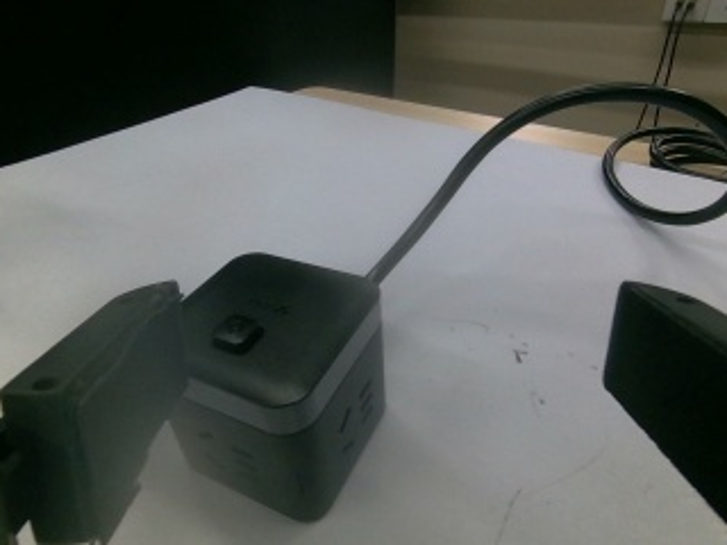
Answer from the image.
**For the log: distance between the spot at pixel column 141, row 332 and the cube seen at column 282, row 366? (in cm) Use a full sentence.**
The segment joining the spot at pixel column 141, row 332 and the cube seen at column 282, row 366 has a length of 6.0 cm.

**If I'm looking through this camera, how far away is the spot at pixel column 348, row 359? (in cm) Use a full sentence.**
The depth of the spot at pixel column 348, row 359 is 14.3 cm.

**What is the true 3D distance from the spot at pixel column 328, row 55 to the spot at pixel column 557, row 66? (in cm) Use a full sentence.**
The distance from the spot at pixel column 328, row 55 to the spot at pixel column 557, row 66 is 62.2 cm.

**Which is farther away in this picture, the cube seen at column 282, row 366 or the spot at pixel column 557, row 66? Use a full sentence.**
Out of the cube seen at column 282, row 366 and the spot at pixel column 557, row 66, the one further from the camera is the spot at pixel column 557, row 66.

**What's the 3D distance the spot at pixel column 198, row 253 to the spot at pixel column 348, row 359? (in cm) Reply in plain English.**
Straight-line distance, the spot at pixel column 198, row 253 to the spot at pixel column 348, row 359: 17.7 cm.

**Find which of the spot at pixel column 141, row 332 and the spot at pixel column 328, row 55 lies farther from the camera. Use a full sentence.**
Out of the spot at pixel column 141, row 332 and the spot at pixel column 328, row 55, the one further from the camera is the spot at pixel column 328, row 55.

**Which one is closer up, the spot at pixel column 714, row 391 or the spot at pixel column 198, row 253? Use a full sentence.**
In the comparison between the spot at pixel column 714, row 391 and the spot at pixel column 198, row 253, the closer to the camera is the spot at pixel column 714, row 391.

